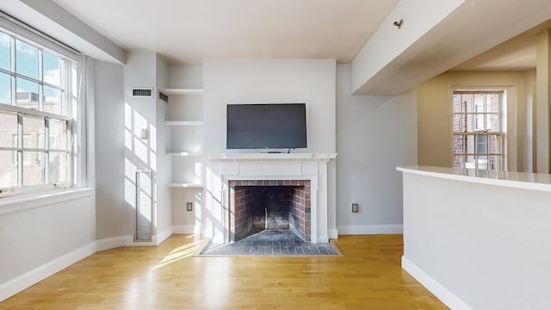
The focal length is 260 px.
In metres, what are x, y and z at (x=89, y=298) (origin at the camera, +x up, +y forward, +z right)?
(-1.17, 2.15, -1.52)

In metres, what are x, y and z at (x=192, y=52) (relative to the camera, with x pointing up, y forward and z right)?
(1.32, 3.38, -1.06)

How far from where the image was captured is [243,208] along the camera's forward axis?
367cm

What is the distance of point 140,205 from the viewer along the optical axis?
3.37 metres

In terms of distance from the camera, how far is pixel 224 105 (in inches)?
142

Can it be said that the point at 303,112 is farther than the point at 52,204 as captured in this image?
Yes

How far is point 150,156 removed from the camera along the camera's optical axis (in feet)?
11.1

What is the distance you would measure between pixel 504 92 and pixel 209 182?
4.82m

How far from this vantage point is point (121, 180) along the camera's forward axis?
333 centimetres

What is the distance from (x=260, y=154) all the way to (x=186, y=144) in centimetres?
119

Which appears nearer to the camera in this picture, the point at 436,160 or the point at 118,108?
the point at 118,108

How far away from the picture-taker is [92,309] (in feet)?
6.56

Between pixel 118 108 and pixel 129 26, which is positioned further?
pixel 118 108

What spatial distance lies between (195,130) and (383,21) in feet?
8.93

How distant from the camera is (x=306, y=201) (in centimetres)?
356

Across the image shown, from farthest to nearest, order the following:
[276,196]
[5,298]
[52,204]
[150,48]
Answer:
1. [276,196]
2. [150,48]
3. [52,204]
4. [5,298]

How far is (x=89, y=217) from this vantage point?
10.2 ft

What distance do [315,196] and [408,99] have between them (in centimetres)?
200

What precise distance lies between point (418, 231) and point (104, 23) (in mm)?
3650

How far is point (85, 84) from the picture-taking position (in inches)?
123

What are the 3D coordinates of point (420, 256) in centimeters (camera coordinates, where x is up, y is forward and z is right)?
(-92, 239, 131)

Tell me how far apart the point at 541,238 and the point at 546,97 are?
92.8 inches

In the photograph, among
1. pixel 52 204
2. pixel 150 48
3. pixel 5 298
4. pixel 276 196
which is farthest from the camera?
pixel 276 196
